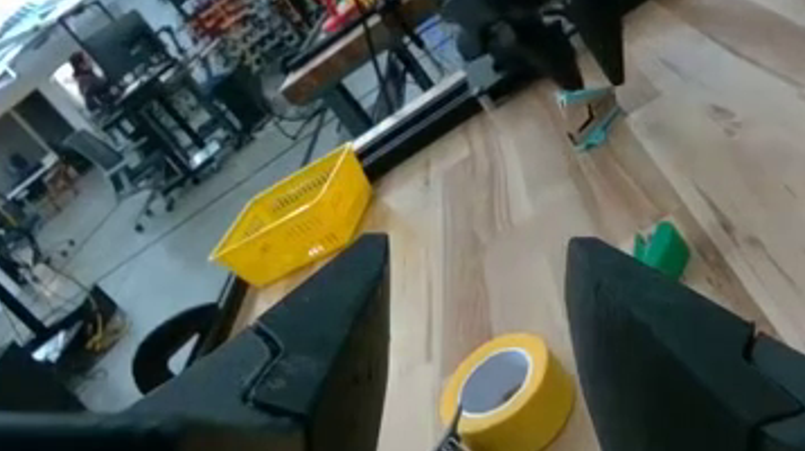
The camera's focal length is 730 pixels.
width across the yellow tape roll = 2.2 inches
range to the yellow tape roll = 13.7 inches
